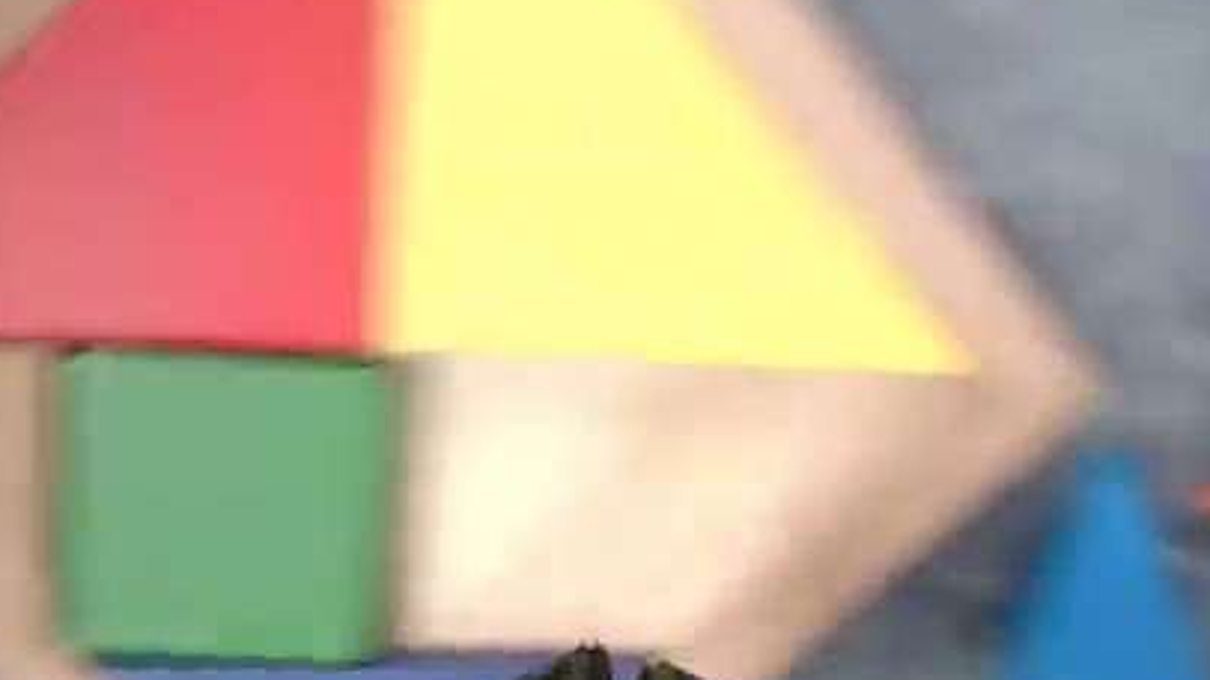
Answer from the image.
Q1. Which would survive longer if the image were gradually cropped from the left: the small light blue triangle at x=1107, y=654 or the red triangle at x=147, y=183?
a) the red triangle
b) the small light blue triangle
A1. b) the small light blue triangle

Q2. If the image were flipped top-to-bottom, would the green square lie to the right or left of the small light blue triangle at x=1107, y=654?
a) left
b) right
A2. a) left

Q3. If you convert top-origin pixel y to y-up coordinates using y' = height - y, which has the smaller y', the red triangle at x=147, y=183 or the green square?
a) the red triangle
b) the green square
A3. b) the green square

